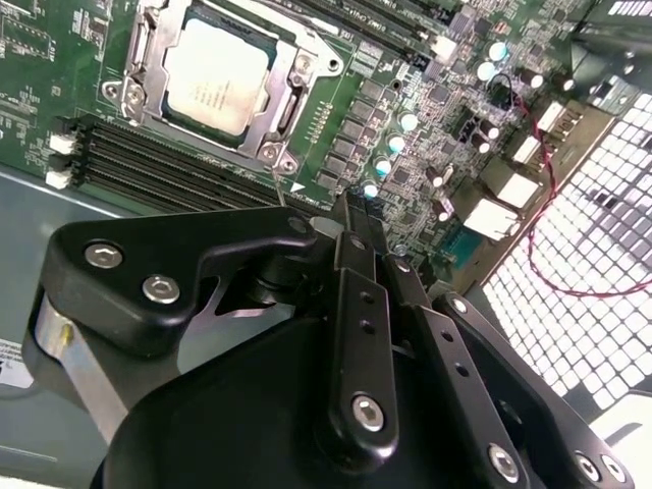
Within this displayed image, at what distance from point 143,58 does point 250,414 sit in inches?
7.08

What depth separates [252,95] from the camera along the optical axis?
191 millimetres

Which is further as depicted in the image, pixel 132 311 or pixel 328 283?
pixel 328 283

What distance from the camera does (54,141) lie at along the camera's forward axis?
19.2 cm

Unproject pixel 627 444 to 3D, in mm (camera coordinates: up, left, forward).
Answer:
(-62, -93, 122)

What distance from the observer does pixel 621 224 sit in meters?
0.150

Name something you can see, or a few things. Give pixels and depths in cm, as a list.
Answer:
- cpu (218, 76): 18.6 cm

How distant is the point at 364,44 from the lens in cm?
18.6

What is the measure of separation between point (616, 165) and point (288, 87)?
5.69 inches

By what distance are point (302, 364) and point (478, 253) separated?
176 millimetres

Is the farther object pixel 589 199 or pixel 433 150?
pixel 433 150

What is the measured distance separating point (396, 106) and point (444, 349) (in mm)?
148

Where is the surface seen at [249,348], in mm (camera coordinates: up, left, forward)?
(-20, 14, 75)

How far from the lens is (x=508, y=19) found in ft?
0.595

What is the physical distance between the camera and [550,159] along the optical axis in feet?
0.646

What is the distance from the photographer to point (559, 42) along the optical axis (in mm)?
186

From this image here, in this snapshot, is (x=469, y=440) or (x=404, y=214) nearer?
(x=469, y=440)

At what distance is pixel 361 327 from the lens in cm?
8.2
